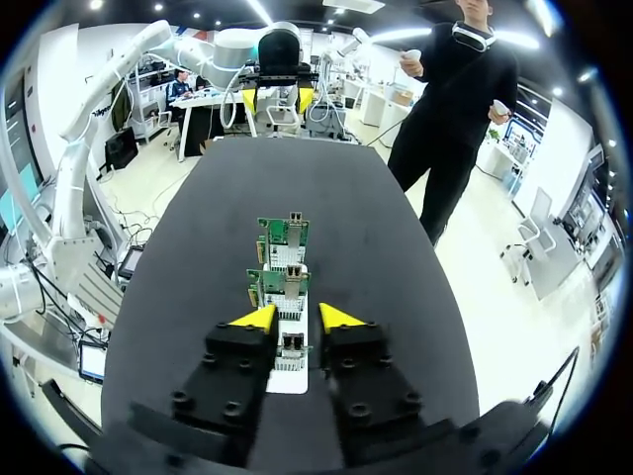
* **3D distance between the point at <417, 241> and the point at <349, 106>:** 5.08m
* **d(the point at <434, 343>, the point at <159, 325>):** 0.48m
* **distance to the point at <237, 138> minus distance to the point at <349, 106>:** -3.62m
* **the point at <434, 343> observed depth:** 0.27m
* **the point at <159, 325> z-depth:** 0.27m
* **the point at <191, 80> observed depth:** 1.93m
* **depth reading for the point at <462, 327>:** 0.29m
